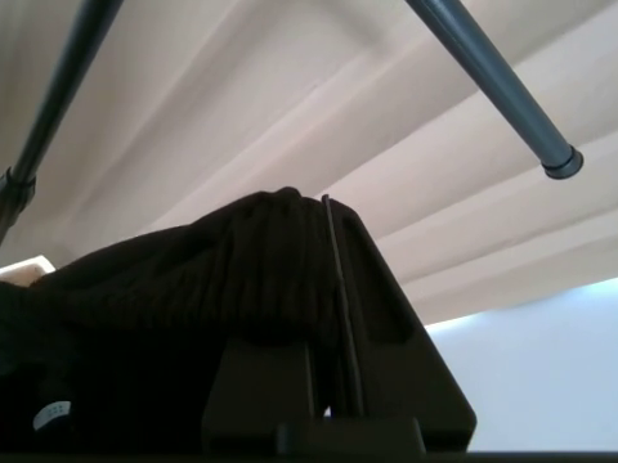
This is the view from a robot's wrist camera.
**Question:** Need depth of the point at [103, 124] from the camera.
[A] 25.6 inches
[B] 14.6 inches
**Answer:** A

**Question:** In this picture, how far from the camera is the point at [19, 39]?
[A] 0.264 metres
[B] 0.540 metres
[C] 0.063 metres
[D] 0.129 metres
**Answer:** B

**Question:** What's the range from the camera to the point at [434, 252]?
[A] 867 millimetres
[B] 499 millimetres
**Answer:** A

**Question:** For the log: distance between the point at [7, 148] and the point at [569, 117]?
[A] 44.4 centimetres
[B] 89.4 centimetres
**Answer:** B

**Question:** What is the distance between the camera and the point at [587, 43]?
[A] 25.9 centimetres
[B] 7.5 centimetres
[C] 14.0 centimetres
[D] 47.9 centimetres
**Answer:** D

